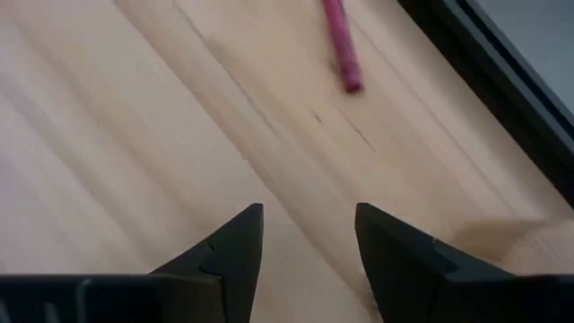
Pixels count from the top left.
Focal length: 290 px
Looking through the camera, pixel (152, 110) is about 12 cm away.
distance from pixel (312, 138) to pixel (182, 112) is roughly 6 cm
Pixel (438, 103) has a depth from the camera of 16 cm.
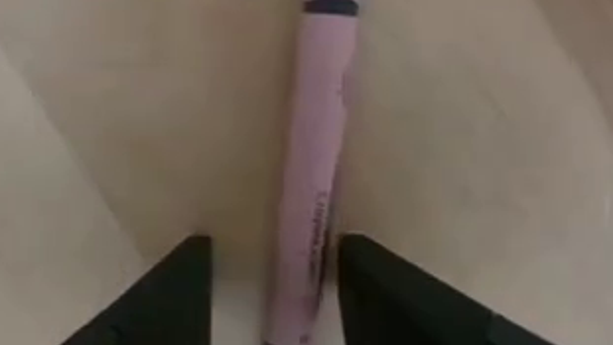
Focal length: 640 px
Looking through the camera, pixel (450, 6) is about 10 cm away.
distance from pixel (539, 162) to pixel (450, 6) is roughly 3 cm
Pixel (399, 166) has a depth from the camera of 11 cm.
